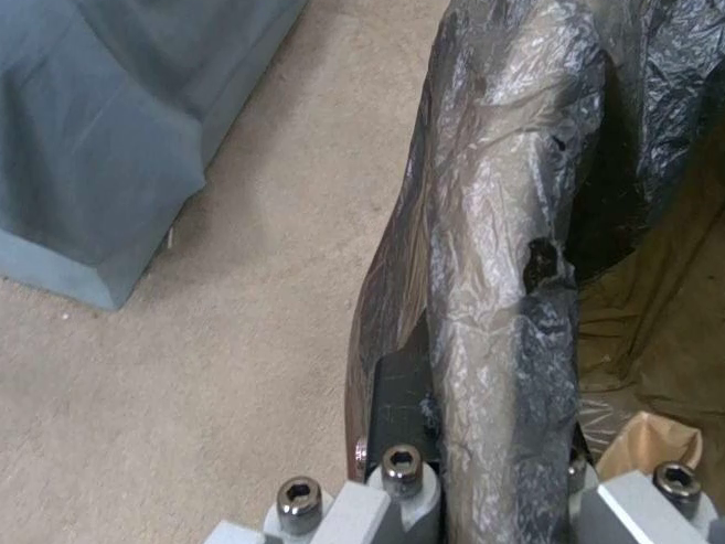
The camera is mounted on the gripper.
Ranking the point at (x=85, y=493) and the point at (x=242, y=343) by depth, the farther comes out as the point at (x=242, y=343).
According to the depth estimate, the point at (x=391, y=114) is eighty centimetres from the camera.
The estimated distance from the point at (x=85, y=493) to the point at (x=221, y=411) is thirteen centimetres.
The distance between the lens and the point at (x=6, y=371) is fifty-nine centimetres.
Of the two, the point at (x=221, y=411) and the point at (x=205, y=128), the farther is the point at (x=205, y=128).
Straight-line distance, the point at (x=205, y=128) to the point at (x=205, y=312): seventeen centimetres.
